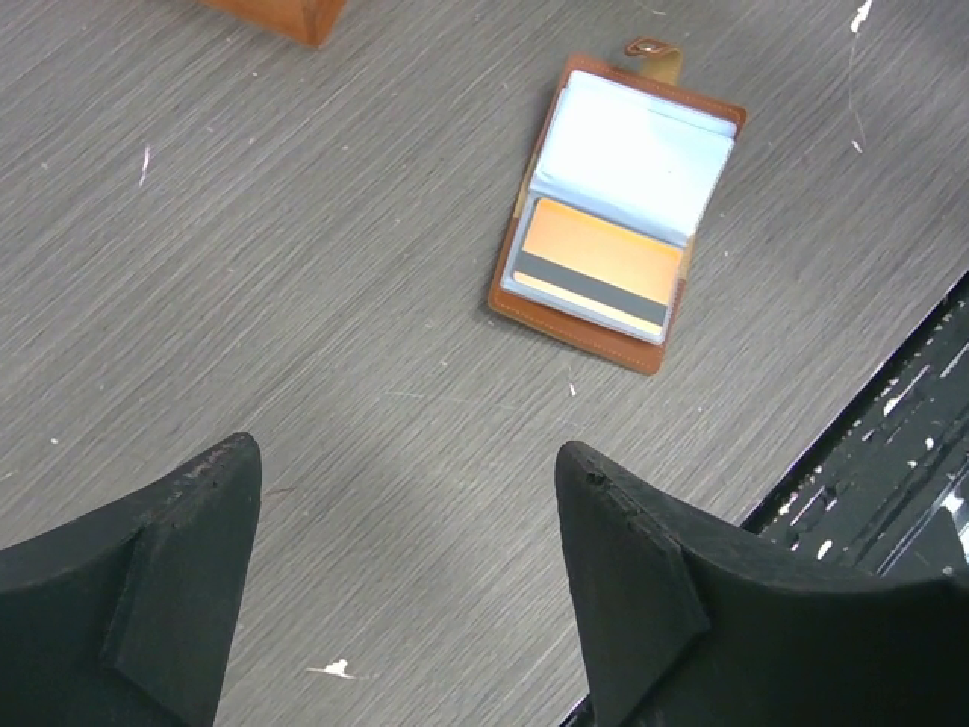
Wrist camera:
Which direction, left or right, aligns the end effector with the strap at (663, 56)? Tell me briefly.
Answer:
With respect to the fingers, the strap at (663, 56) is located on the right.
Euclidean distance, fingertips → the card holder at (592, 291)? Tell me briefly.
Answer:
The gap between the jaw tips and the card holder at (592, 291) is about 23.2 centimeters.
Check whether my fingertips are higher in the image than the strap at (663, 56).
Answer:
No.
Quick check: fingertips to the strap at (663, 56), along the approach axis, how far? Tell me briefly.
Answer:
The gripper's remaining advance to be level with the strap at (663, 56) is 27.7 centimeters.
